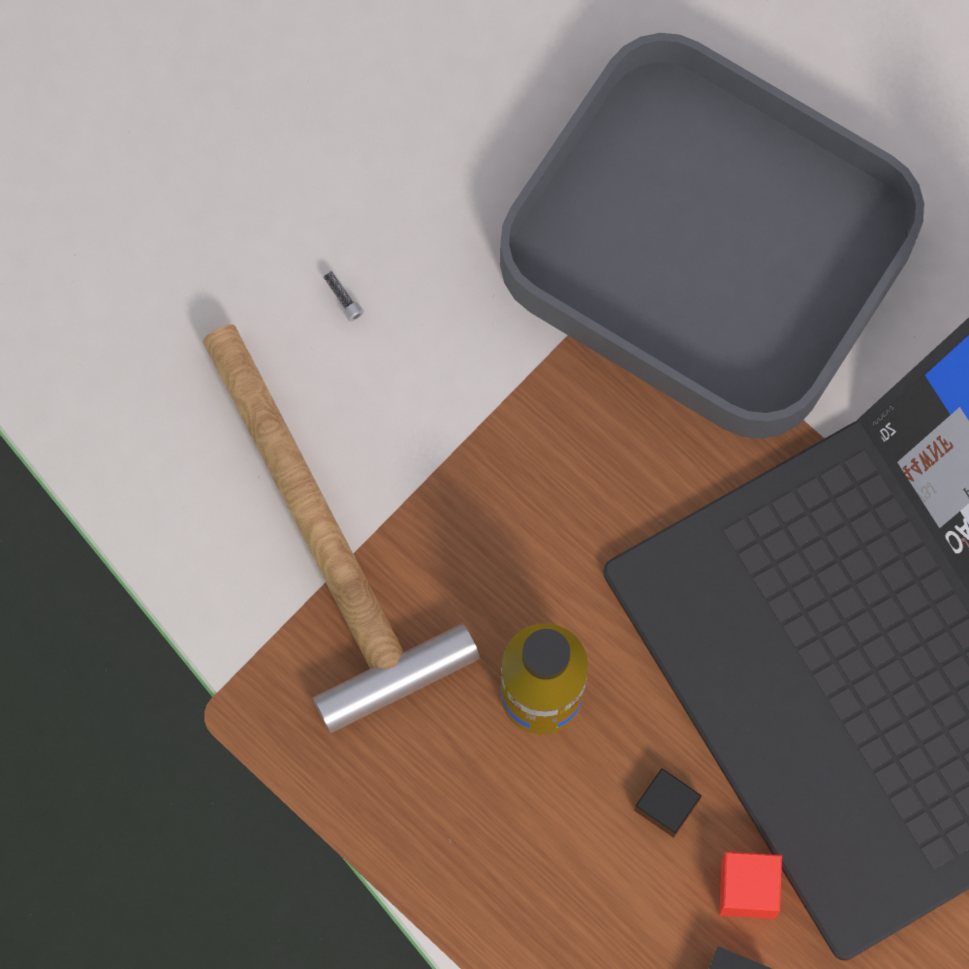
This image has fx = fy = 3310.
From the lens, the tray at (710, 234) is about 2.3 m away.
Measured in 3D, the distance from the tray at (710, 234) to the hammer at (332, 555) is 0.3 m.
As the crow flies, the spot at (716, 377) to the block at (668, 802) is 0.3 m.
